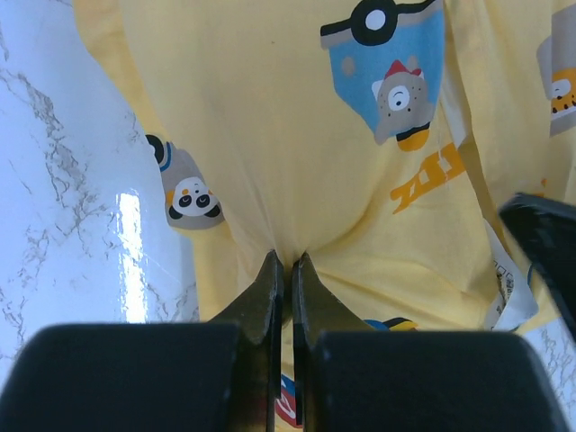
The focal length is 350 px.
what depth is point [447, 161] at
14.4 centimeters.
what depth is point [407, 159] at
13.9 centimeters.
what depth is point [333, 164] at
13.1 centimeters.
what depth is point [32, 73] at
19.6 centimeters.
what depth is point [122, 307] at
22.4 centimeters.
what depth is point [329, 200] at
13.2 centimeters.
